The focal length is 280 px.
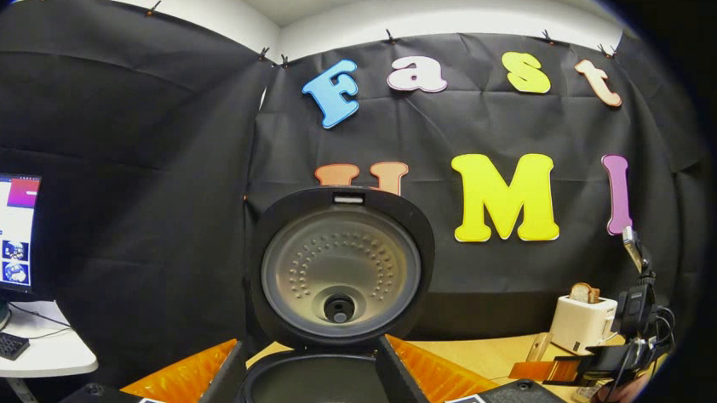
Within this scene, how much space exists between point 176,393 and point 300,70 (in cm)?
129.6

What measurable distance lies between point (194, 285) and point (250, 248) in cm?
67.1

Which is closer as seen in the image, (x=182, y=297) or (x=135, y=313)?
(x=135, y=313)

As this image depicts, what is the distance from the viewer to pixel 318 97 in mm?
1026

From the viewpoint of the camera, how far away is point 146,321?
1.816ft

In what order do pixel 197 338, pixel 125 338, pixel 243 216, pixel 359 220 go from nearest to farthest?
pixel 359 220
pixel 125 338
pixel 197 338
pixel 243 216

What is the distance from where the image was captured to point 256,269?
0.275m

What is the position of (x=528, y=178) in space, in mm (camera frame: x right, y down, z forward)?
(504, -88, 685)

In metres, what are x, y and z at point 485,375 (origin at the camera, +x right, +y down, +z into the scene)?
(0.299, 0.404, 0.421)

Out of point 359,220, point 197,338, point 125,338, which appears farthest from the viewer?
point 197,338

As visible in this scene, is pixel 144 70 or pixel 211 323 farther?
pixel 211 323

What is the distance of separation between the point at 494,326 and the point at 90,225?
1202 mm

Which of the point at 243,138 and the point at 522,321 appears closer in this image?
the point at 522,321

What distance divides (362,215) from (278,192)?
72.1 cm

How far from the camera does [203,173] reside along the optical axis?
81.7 cm

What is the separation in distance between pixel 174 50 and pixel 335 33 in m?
1.162

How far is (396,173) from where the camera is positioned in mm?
867

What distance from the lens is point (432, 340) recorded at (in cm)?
68.9

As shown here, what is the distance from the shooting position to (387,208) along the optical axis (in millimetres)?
275

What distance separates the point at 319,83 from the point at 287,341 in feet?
3.515

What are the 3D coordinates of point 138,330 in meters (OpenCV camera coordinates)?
(-0.652, 0.433, 0.523)

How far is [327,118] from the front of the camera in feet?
3.283

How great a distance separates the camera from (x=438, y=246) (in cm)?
75.5
